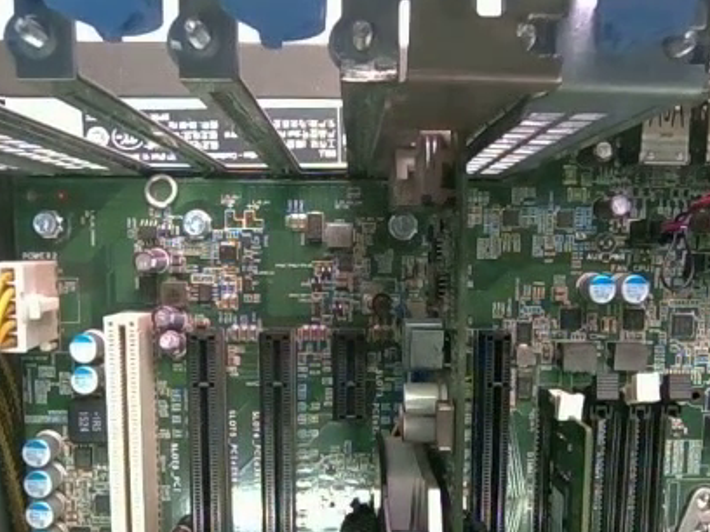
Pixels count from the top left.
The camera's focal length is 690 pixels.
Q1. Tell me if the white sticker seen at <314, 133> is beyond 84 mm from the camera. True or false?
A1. True.

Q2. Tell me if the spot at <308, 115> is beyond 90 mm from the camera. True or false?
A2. True.

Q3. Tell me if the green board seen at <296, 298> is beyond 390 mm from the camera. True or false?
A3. False.

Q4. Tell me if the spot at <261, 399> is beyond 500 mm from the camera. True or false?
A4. False.

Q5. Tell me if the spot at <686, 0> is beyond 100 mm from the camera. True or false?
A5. False.

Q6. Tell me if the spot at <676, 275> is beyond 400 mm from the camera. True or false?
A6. False.

